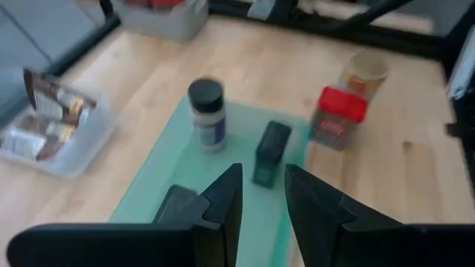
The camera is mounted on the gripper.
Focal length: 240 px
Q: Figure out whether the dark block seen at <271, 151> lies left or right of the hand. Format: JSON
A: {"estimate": "right"}
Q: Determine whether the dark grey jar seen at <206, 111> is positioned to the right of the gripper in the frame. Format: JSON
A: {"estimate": false}
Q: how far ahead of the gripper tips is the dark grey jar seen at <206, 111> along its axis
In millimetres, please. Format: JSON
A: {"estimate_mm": 192}
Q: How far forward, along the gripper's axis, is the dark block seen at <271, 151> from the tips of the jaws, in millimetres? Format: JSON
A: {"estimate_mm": 162}
